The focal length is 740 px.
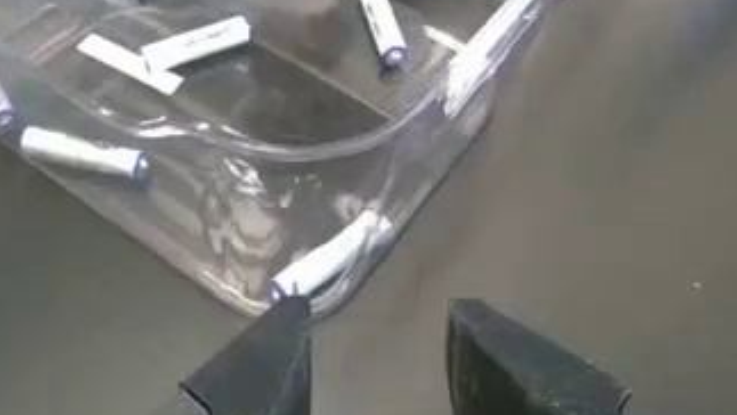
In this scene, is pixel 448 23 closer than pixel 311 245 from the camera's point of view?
No

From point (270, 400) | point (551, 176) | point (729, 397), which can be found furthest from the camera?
point (551, 176)

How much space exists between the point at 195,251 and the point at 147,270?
1.7cm

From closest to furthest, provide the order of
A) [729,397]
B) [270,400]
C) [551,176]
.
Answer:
[270,400] → [729,397] → [551,176]

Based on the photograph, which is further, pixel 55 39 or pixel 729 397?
pixel 55 39

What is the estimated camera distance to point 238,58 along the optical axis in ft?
0.96

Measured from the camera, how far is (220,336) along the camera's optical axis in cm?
23.3

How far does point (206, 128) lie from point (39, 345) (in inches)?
3.86

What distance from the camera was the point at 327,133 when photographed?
280 mm

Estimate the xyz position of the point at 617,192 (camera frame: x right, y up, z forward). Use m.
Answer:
(0.091, 0.006, 0.282)

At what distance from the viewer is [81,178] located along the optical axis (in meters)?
0.26

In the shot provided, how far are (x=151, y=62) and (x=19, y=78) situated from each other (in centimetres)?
5.1

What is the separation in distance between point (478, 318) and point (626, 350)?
0.17 m

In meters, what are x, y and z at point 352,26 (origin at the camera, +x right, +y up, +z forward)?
(-0.007, 0.076, 0.312)

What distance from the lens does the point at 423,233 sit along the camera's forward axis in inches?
10.33

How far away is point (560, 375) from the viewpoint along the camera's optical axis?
0.08 metres

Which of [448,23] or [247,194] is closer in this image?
[247,194]

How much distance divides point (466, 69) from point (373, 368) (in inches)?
4.17

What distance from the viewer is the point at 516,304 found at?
0.25 meters

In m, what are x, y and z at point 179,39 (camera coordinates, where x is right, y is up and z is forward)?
(-0.074, 0.065, 0.283)

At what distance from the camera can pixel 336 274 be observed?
0.24 metres

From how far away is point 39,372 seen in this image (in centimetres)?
22.0

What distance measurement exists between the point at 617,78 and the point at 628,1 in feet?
0.16
